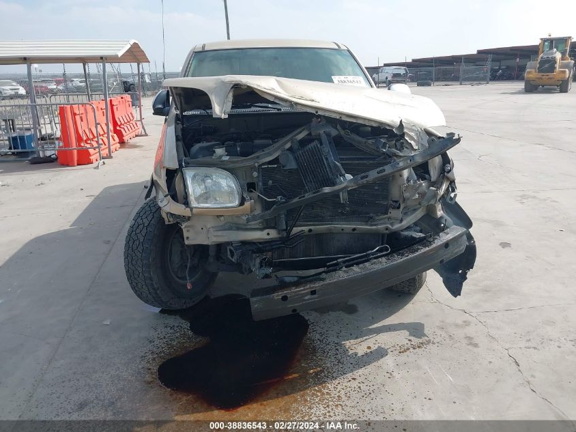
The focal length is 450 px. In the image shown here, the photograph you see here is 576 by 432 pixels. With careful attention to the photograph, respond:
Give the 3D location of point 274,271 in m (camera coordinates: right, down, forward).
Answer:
(-0.09, 0.37, 3.00)

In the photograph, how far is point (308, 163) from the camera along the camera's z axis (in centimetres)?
290

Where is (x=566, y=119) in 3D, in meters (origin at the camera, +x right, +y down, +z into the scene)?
(8.02, -2.78, 12.97)

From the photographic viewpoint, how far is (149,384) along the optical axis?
9.05ft

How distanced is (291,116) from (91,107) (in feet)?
25.8

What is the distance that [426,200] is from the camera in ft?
10.2

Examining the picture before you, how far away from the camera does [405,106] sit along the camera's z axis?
3.15m

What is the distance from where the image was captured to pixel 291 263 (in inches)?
119

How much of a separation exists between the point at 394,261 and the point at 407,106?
3.78 ft

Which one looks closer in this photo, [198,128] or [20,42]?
[198,128]

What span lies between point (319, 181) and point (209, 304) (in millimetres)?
1514

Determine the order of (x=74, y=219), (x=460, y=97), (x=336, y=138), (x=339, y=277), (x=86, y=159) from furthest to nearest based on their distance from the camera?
(x=460, y=97), (x=86, y=159), (x=74, y=219), (x=336, y=138), (x=339, y=277)

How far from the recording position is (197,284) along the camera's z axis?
11.7 ft

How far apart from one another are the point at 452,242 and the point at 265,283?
5.67 feet

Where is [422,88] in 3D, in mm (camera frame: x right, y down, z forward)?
(10191, -9649, 34007)

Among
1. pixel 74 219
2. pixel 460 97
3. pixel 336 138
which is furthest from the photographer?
pixel 460 97

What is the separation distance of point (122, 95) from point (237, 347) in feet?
36.7

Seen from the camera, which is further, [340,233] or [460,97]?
[460,97]

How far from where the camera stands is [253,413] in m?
2.52

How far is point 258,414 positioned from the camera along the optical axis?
8.23 feet

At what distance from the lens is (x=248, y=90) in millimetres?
2920

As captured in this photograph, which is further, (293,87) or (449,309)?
(449,309)

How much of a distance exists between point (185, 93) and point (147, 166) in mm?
5813
